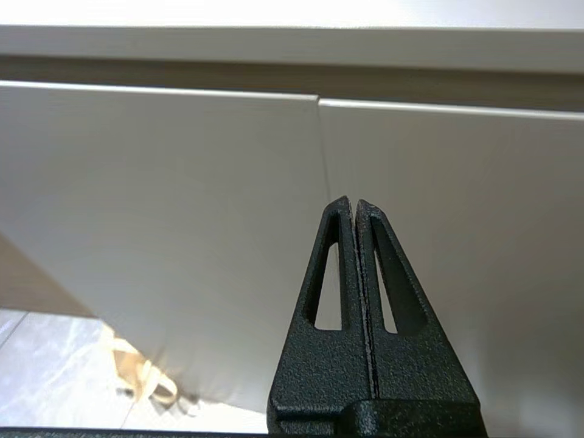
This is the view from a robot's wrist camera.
[request] Pixel (311, 125) and the cabinet doors near (174, 201): distance?
Options: 13.1 centimetres | 19.9 centimetres
[reply] 19.9 centimetres
[request] Judging by depth only, is the cabinet doors near (174, 201) nearer to the viewer than pixel (135, 397)?
Options: Yes | No
[reply] Yes
[request] From this vantage point, how far off is pixel (522, 239)?
Options: 31.9 centimetres | 3.0 centimetres | 6.6 centimetres | 14.5 centimetres
[reply] 31.9 centimetres
[request] Which is farther out, pixel (254, 244) or pixel (311, 125)?
Options: pixel (254, 244) | pixel (311, 125)
[reply] pixel (254, 244)
